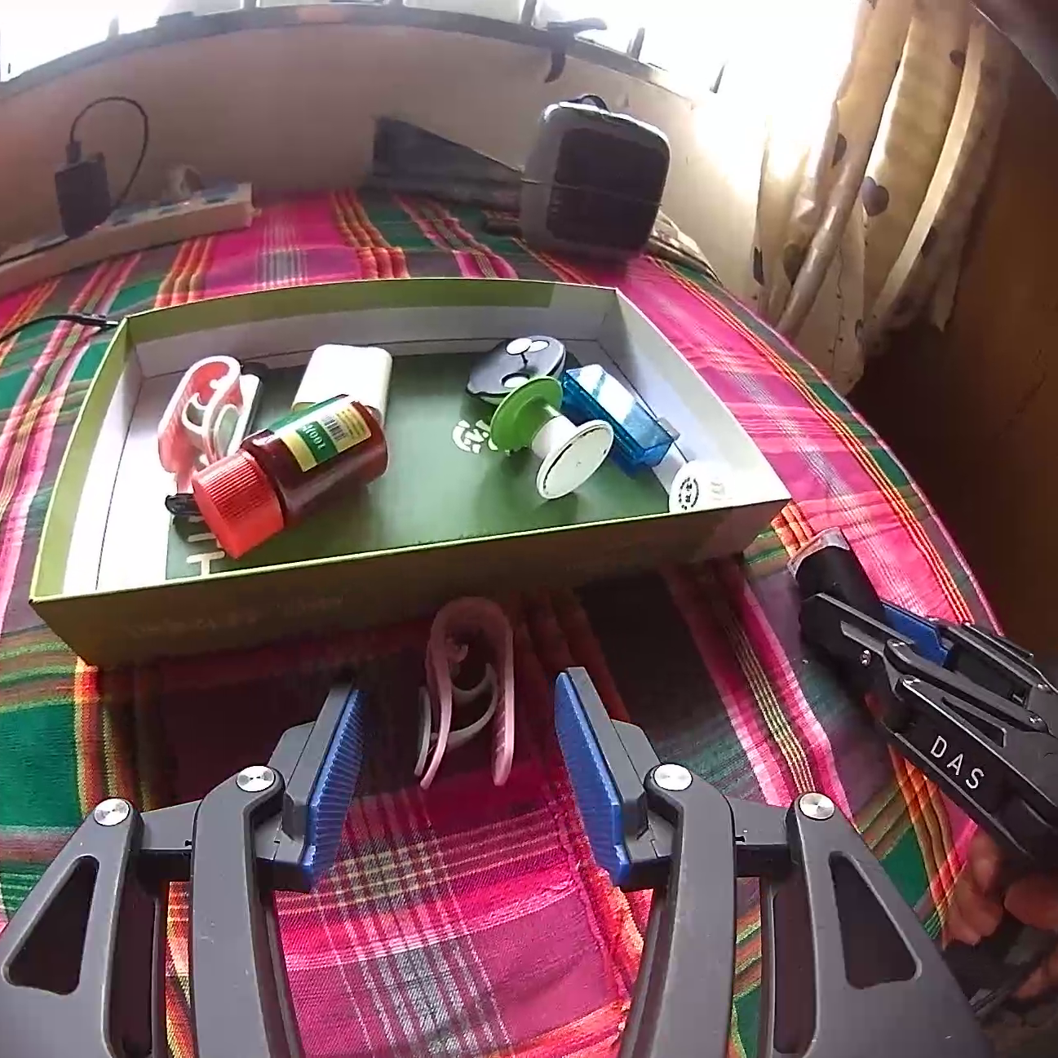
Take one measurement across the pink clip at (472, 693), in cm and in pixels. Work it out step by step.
Actual span ≈ 2.4 cm
Opposite edges: (421, 690), (513, 696)
Span in the image = √((513 − 421)² + (696 − 690)²) = 92 px
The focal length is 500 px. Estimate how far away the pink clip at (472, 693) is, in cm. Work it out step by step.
Depth = focal length × actual span ÷ span in the image = 500 × 2.4 ÷ 92 = 13.0 cm
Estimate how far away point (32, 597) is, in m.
0.088
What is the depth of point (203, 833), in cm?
6.1
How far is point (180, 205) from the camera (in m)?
0.297
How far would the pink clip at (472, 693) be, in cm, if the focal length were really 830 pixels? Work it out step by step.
Depth = focal length × actual span ÷ span in the image = 830 × 2.4 ÷ 92 = 21.7 cm
